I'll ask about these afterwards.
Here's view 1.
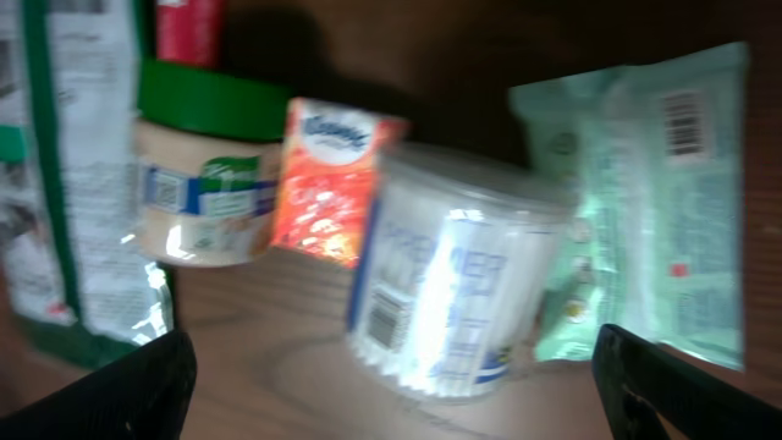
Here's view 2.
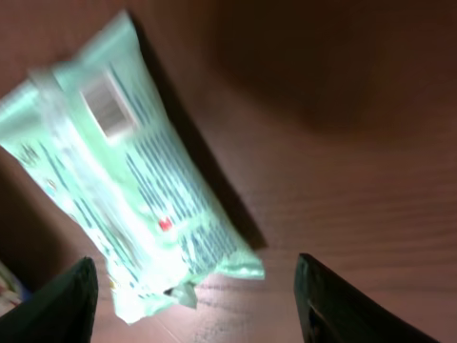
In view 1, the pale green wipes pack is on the right.
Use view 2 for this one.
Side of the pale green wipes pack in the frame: left.
